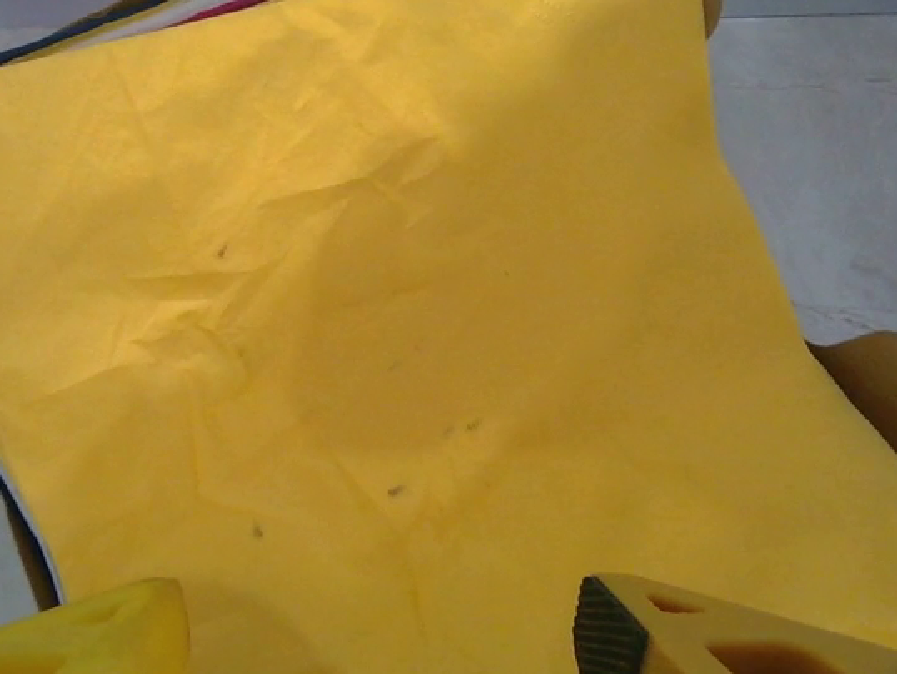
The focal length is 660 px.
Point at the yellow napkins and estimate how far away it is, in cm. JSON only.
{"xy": [347, 297], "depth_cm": 16.7}
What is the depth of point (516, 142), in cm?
16.7
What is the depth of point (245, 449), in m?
0.165
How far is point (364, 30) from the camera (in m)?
0.163
